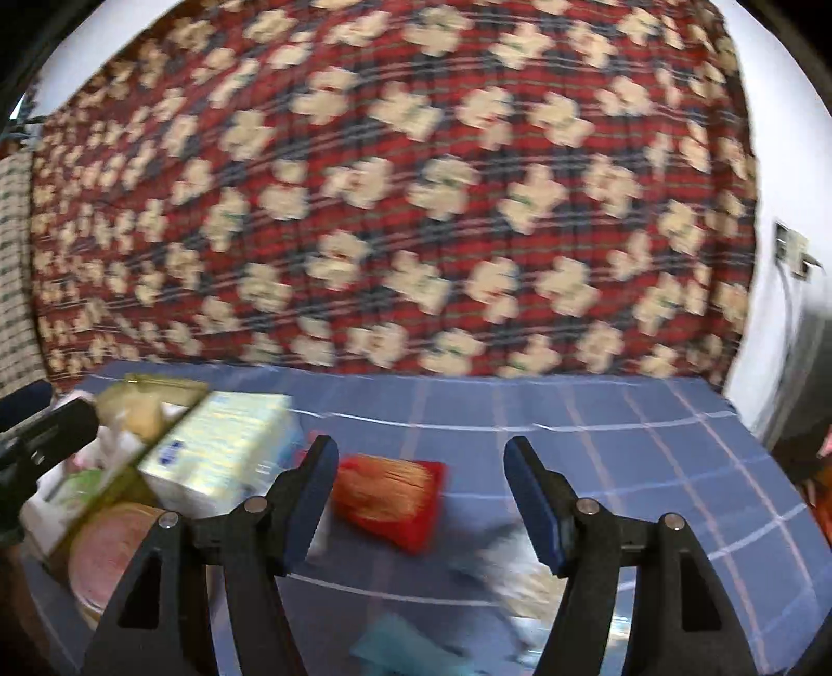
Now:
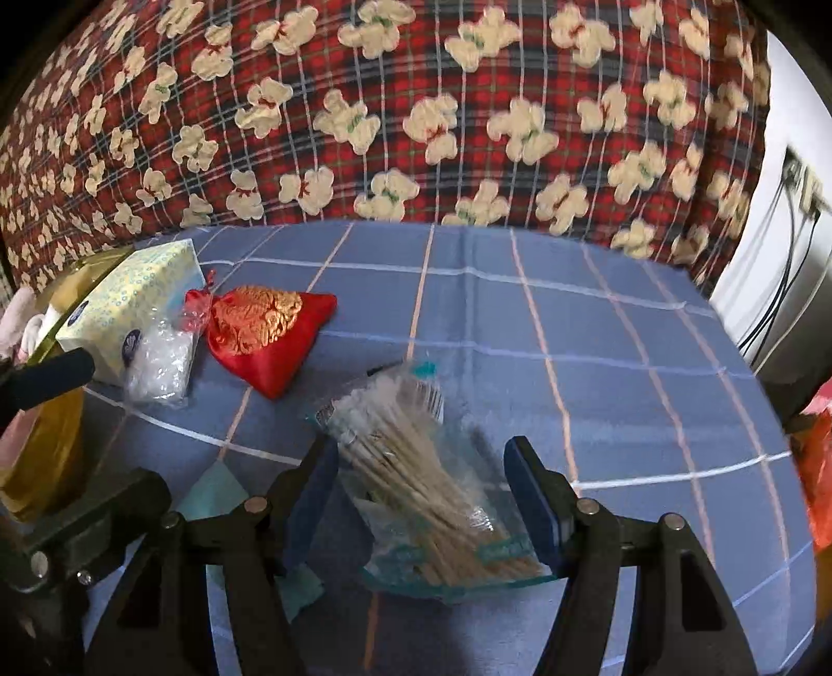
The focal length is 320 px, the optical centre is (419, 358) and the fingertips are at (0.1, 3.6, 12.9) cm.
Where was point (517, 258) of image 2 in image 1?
[573, 407]
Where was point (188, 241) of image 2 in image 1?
[286, 398]
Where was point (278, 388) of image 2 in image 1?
[421, 547]
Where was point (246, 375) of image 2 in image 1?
[390, 537]
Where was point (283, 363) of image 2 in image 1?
[423, 527]
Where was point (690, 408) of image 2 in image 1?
[718, 501]
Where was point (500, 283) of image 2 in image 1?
[565, 433]
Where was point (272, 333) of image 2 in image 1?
[411, 503]
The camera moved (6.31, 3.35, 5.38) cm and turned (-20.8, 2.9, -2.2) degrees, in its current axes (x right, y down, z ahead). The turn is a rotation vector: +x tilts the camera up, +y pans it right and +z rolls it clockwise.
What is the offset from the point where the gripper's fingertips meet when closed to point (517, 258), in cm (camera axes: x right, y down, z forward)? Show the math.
Same point in image 1: (573, 407)
Lens distortion: too large to triangulate
Depth ~ 29.2 cm
Right of the camera ~ 9.6 cm
Down from the camera ~ -9.7 cm
From the fingertips = (right, down, depth) - fingertips = (9.6, -9.7, 29.2) - (0.1, 3.6, 12.9) = (9.5, -13.3, 16.3) cm
Is that point where the fingertips would close? no
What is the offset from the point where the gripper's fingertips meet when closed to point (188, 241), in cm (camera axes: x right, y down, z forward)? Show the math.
Same point in image 1: (286, 398)
Lens distortion: too large to triangulate
Depth ~ 20.8 cm
Right of the camera ~ -19.9 cm
Down from the camera ~ -10.0 cm
From the fingertips = (right, down, depth) - fingertips = (-19.9, -10.0, 20.8) - (0.1, 3.6, 12.9) = (-20.0, -13.6, 7.9) cm
Is that point where the fingertips would close? no
